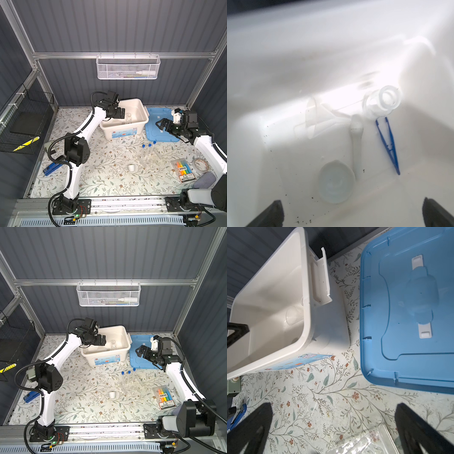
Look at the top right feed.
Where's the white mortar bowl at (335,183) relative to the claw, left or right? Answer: left
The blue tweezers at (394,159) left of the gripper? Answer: No
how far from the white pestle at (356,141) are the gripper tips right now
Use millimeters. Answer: 180
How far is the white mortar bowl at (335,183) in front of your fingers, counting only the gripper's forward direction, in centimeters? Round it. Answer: 13
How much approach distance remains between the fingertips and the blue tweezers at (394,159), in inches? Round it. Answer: 6
